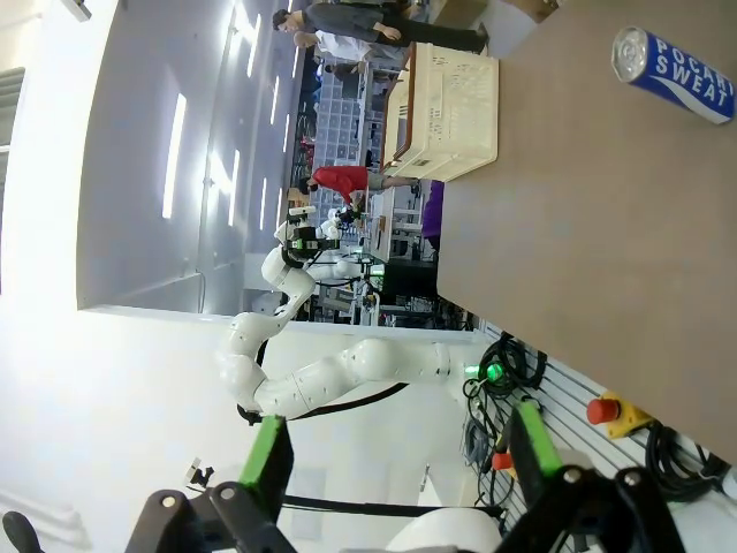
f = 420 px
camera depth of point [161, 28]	8.1ft
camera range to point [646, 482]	0.3ft
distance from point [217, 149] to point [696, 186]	14.4ft
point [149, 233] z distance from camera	9.2ft
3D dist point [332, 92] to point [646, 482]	24.4ft
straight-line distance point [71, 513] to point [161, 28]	11.6ft
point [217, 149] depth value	13.2ft
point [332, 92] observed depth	21.9ft
